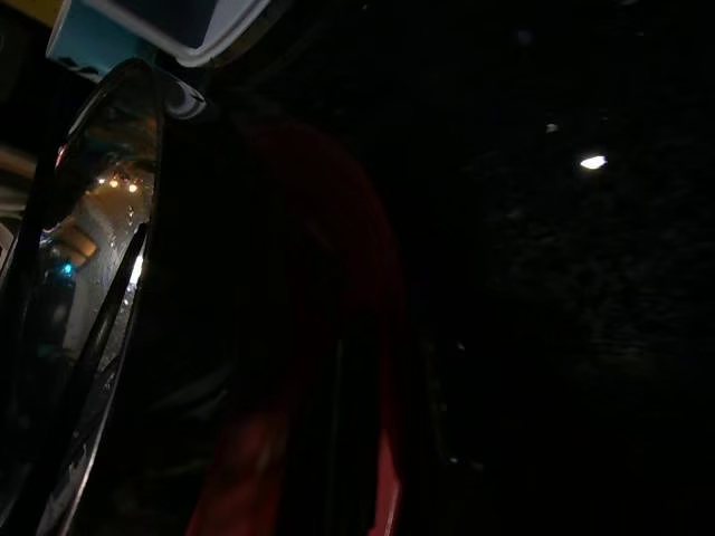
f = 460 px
[request] What's the camera depth reading for the spot at (674, 360)? A rough figure will do. Say it as you would aloud.
[reply] ten centimetres
[request] What's the camera depth reading for the spot at (89, 181)? A rough figure will do. Say it as you would aloud.
[reply] twenty-two centimetres
[request] What's the camera depth reading for the spot at (612, 327)? A rough figure will do. Say it as you would aloud.
[reply] eleven centimetres
[request] What's the camera depth reading for the spot at (99, 109)? A rough figure will do. Say it as you would aloud.
[reply] nineteen centimetres
